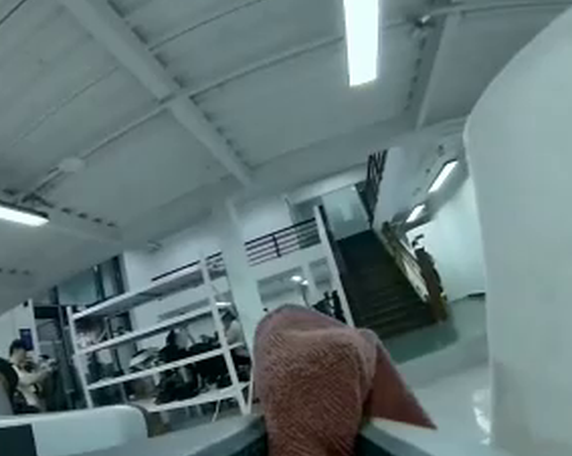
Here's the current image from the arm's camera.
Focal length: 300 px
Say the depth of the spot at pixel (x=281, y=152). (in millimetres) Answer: 3541 millimetres or so.
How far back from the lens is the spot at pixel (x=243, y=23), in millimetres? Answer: It's about 1867 millimetres away.
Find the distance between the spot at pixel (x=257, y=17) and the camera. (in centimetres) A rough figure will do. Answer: About 185 centimetres from the camera.
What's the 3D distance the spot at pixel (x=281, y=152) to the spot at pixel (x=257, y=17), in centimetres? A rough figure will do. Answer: About 178 centimetres apart.
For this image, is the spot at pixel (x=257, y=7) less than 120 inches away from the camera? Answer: yes
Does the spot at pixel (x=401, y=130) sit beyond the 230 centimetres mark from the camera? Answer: yes
